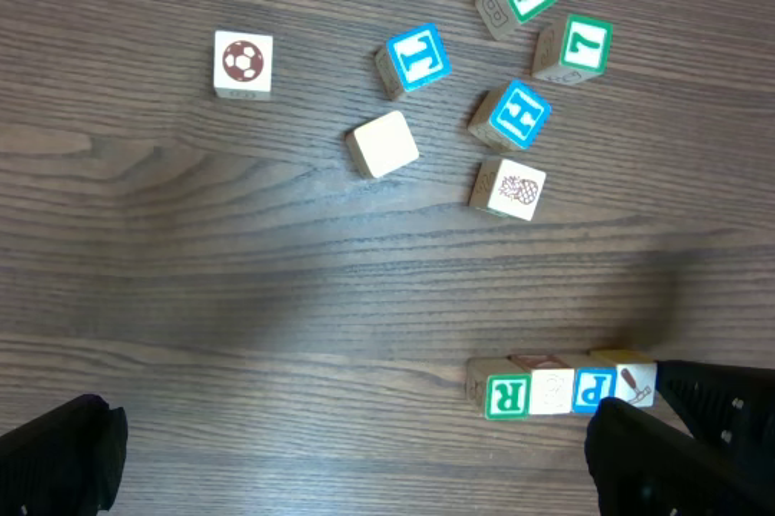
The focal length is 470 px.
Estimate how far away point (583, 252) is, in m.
0.325
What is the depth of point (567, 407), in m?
0.305
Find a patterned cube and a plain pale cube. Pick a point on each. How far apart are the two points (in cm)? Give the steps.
Patterned cube: at (412, 59), depth ≈ 26.0 cm
Plain pale cube: at (381, 141), depth ≈ 26.4 cm
Difference in the image plane ≈ 4.9 cm
Depth difference = 26.4 - 26.0 = 0.4 cm
Distance = √(difference in the image plane² + depth difference²) = √(4.9² + 0.4²) = 4.9 cm
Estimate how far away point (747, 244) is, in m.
0.342
